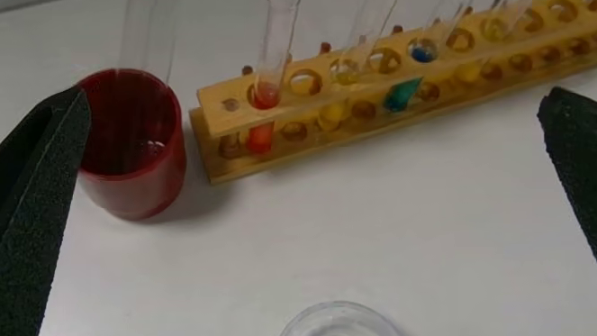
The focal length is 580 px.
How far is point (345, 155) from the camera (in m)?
0.466
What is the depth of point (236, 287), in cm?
41.4
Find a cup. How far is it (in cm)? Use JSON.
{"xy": [131, 177], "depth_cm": 36.0}
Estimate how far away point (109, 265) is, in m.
0.419
